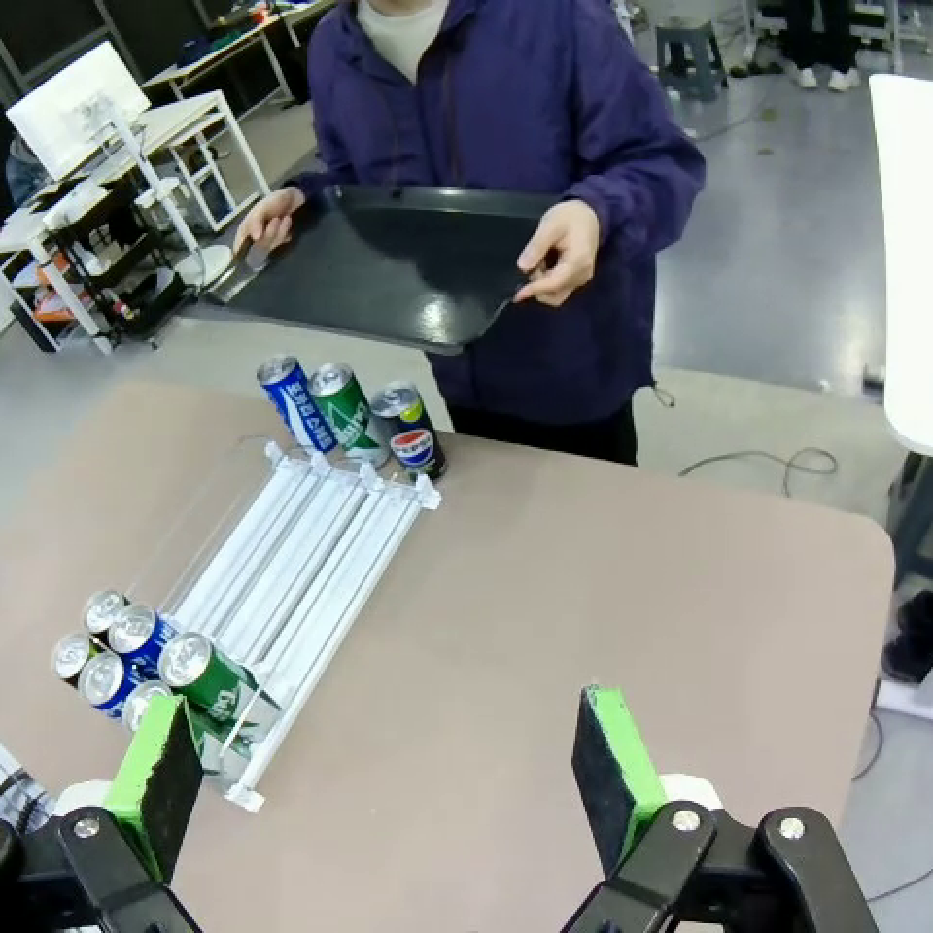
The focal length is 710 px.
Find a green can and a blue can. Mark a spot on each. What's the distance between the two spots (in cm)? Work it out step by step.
Green can: at (337, 393), depth ≈ 74.1 cm
Blue can: at (280, 378), depth ≈ 78.5 cm
Difference in the image plane ≈ 7.3 cm
Depth difference = 78.5 - 74.1 = 4.4 cm
Total distance = √(difference in the image plane² + depth difference²) = √(7.3² + 4.4²) = 8.5 cm
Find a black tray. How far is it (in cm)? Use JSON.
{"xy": [411, 267], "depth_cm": 75.8}
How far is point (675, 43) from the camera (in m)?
2.982
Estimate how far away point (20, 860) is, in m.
0.083
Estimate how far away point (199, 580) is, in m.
0.802
